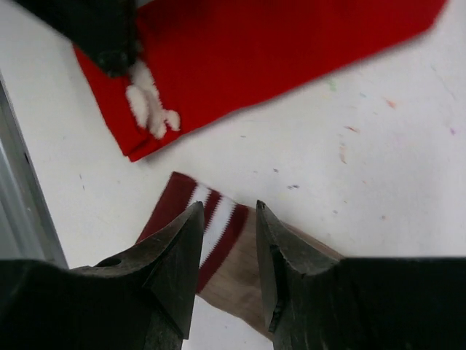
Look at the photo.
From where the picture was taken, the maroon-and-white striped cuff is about 19.4 cm away.
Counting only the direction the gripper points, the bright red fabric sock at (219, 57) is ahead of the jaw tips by 8.7 cm.
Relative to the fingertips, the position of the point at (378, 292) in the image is lower.
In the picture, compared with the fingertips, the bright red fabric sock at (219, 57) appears higher.
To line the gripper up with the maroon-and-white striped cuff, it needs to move 0.4 cm left.
